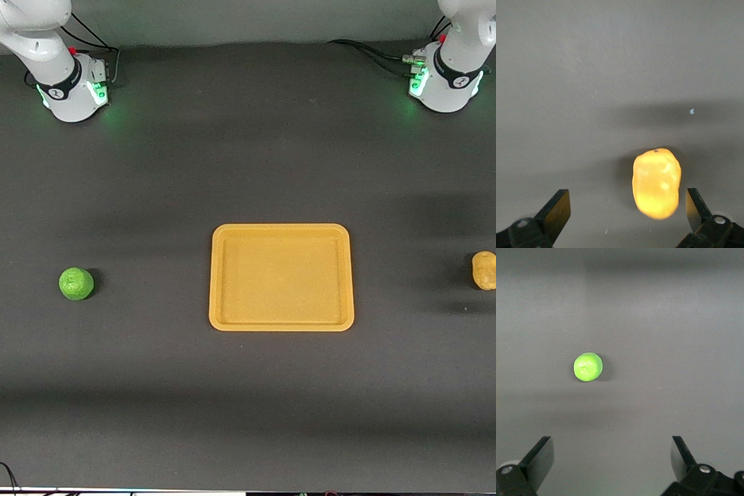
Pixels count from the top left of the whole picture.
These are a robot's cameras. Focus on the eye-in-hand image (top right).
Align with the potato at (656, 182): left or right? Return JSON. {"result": "right"}
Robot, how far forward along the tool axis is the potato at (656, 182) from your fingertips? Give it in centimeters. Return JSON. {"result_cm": 7.0}
